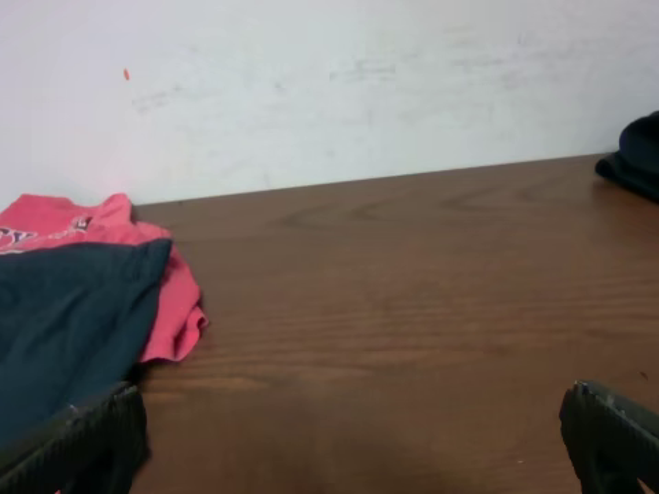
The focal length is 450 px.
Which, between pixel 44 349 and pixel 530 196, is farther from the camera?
pixel 530 196

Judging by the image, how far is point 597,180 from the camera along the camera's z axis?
0.548 m

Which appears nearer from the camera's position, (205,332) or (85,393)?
(85,393)

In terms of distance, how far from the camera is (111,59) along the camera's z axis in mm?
540

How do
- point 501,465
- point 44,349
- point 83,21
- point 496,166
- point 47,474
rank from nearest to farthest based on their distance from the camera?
point 47,474 < point 501,465 < point 44,349 < point 83,21 < point 496,166

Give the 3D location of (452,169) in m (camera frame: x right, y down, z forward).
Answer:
(0.175, -0.110, 0.625)

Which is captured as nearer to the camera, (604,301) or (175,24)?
(604,301)

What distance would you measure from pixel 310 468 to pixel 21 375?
19.7cm

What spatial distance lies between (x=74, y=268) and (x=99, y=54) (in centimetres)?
28.3

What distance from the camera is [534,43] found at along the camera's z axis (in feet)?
1.788

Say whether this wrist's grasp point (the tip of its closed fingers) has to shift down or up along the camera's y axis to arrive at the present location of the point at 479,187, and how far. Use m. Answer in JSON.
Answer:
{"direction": "up", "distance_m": 0.111}

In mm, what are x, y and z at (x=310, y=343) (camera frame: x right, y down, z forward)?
(-14, 77, 357)

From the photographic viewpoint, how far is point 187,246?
0.515 metres

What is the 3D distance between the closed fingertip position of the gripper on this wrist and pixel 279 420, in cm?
22.3

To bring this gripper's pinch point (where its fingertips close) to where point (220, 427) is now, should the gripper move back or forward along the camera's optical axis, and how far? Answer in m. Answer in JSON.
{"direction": "forward", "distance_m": 0.204}

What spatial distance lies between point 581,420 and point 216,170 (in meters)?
0.582

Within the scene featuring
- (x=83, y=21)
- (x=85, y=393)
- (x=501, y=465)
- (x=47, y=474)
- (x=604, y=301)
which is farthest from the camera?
(x=83, y=21)

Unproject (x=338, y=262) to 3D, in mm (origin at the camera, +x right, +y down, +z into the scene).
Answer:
(10, 16, 453)

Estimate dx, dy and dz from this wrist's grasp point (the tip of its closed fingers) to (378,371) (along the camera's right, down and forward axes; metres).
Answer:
(0.031, 0.057, 0.230)

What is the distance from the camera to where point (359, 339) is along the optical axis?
0.355 meters

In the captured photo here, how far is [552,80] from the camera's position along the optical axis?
0.569m

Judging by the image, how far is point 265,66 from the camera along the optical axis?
0.549 meters

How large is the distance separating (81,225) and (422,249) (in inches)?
14.07

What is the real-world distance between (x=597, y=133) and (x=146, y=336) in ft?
2.052

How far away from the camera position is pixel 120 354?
1.058 ft

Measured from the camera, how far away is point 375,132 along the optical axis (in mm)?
595

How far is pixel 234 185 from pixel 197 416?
377 millimetres
